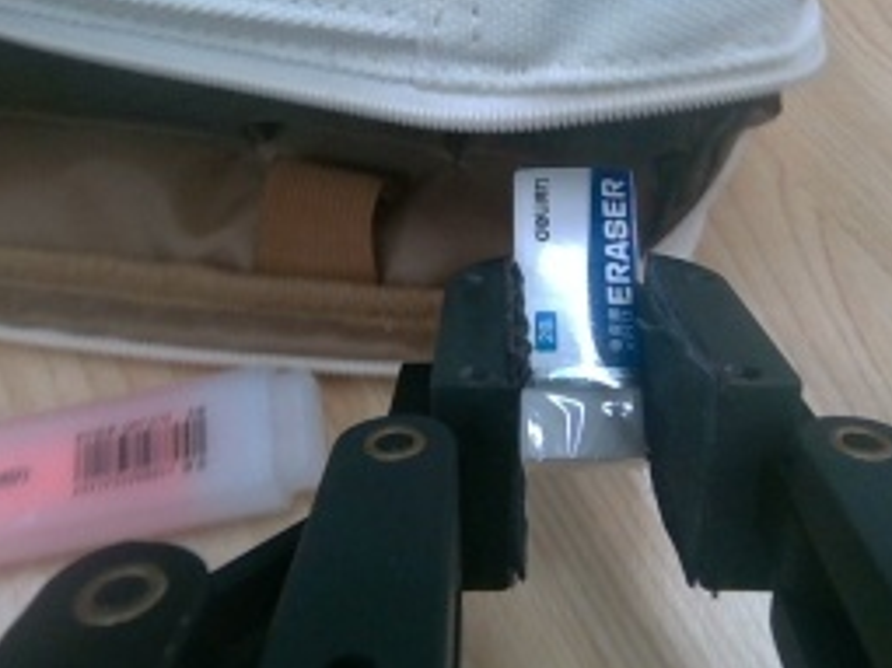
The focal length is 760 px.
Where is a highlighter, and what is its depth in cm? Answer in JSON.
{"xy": [187, 456], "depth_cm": 12.6}
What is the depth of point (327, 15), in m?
0.10
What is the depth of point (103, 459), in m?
0.13
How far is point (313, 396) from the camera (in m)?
0.14
